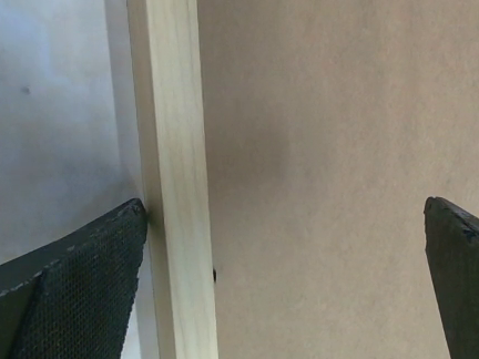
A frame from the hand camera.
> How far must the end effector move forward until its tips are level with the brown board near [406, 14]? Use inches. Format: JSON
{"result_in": 3.8}
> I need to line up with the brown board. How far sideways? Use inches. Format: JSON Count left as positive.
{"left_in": -2.1}
